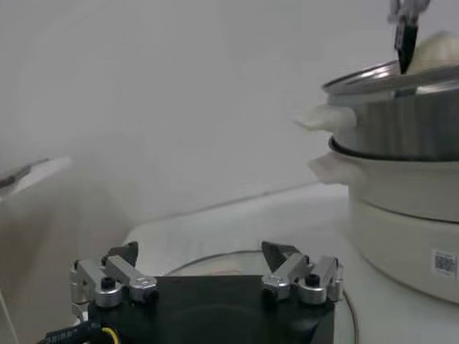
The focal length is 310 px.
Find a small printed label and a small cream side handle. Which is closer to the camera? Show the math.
Small printed label: pixel (445, 261), depth ~ 26.8 cm
Small cream side handle: pixel (330, 119), depth ~ 31.5 cm
Compare the depths: 26.8 < 31.5
Answer: small printed label
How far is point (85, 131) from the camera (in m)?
0.694
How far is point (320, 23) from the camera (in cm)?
59.2
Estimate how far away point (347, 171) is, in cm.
32.2
